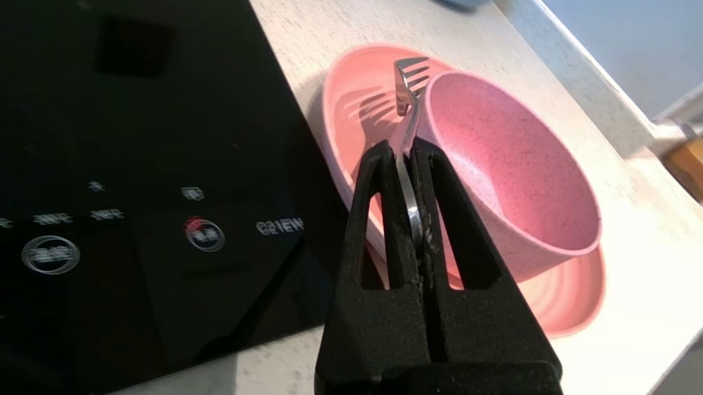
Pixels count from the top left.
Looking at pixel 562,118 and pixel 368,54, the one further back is pixel 562,118.
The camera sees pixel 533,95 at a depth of 17 in.
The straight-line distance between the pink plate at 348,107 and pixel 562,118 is 11 in.
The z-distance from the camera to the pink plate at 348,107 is 10 in.
